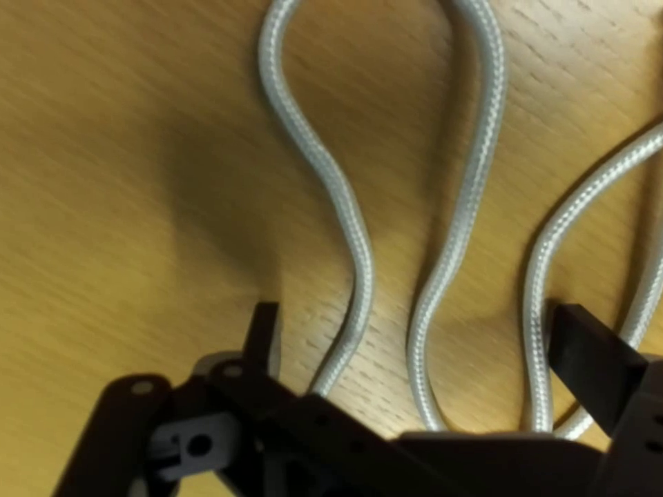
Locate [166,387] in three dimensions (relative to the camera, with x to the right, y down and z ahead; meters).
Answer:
(-0.035, 0.029, 0.106)

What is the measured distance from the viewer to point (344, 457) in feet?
0.268

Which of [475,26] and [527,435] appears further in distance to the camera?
[475,26]

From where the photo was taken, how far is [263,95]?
143 millimetres

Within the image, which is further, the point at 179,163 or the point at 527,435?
the point at 179,163

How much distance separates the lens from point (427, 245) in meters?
0.157

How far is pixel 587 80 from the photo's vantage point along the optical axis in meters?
0.141

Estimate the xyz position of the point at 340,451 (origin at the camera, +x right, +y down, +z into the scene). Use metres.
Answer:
(0.001, 0.033, 0.083)

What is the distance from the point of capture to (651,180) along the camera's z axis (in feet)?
0.488

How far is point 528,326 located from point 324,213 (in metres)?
0.073

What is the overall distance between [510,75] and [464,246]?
0.049m

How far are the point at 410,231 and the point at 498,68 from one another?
2.01 inches

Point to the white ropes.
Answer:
(364,272)

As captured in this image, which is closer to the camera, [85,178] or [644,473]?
[644,473]

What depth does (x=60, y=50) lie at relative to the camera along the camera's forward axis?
0.140 meters

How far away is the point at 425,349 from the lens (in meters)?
0.165

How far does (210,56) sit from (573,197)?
0.111m

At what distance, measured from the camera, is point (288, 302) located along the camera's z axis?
0.538 feet
